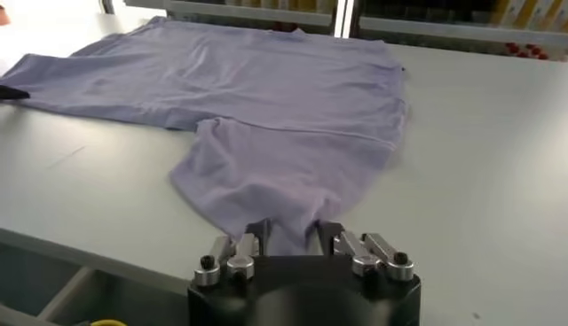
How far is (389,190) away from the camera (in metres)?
0.27

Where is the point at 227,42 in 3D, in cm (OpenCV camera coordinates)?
(-11.3, -23.1, 54.8)

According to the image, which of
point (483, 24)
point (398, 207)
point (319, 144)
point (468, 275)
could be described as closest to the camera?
point (468, 275)

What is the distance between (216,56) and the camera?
0.49 m

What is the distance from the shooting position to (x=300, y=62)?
1.578 ft

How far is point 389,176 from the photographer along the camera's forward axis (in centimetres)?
28.1

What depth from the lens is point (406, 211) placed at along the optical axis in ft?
0.82

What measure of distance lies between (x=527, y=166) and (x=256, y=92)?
0.32m

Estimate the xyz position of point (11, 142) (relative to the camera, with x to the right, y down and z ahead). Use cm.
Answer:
(-28.8, -2.3, 30.2)

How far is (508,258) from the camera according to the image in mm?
218

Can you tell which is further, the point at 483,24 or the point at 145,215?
the point at 483,24

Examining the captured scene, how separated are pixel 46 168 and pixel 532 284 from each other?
16.34 inches

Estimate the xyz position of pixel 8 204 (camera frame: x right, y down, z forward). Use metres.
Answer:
(-0.233, 0.033, 0.241)

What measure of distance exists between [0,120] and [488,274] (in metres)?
0.51

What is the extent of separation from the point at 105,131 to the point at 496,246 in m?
0.40

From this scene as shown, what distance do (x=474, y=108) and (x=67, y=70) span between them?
580mm

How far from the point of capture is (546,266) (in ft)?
0.70

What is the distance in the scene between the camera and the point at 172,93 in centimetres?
38.9

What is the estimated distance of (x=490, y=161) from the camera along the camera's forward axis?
30.2 centimetres

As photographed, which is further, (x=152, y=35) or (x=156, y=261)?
(x=152, y=35)

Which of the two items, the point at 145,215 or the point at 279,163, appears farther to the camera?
the point at 279,163

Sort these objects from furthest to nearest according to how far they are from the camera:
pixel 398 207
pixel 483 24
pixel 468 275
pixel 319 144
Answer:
pixel 483 24 → pixel 319 144 → pixel 398 207 → pixel 468 275

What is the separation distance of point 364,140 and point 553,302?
0.635 ft
